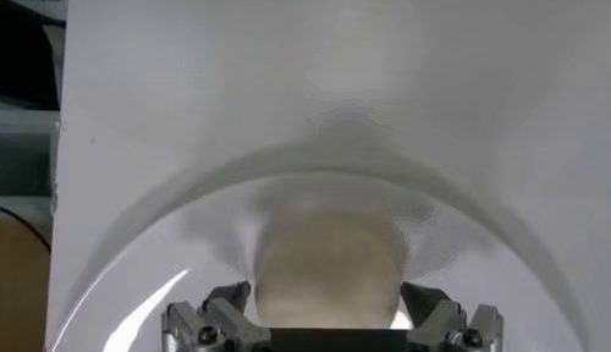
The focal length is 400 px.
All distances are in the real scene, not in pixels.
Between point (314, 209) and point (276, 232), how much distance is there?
0.03 m

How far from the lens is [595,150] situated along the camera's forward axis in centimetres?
24.2

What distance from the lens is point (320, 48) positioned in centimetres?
25.4

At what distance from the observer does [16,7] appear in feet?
2.30

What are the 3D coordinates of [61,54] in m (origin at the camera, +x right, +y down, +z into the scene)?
(-0.459, -0.228, 0.762)

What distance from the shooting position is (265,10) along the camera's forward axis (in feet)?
0.84

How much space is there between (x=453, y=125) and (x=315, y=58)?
95 mm

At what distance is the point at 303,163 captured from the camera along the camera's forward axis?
248 millimetres

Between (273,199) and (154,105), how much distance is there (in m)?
0.10

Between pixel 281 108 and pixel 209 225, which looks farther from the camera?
pixel 281 108

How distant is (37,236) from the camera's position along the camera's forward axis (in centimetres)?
97.2

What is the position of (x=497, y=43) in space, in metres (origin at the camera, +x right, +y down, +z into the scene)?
(0.119, -0.082, 0.250)

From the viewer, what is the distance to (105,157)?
0.25 metres

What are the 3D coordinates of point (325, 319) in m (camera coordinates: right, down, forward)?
(0.012, 0.085, 0.232)

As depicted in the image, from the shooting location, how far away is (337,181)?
21.9 cm

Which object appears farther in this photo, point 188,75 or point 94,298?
point 188,75

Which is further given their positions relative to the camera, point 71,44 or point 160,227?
point 71,44

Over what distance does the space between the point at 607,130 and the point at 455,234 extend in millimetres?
121

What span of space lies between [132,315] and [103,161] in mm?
98

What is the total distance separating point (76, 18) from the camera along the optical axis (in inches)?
10.33

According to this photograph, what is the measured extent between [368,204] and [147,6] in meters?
0.19
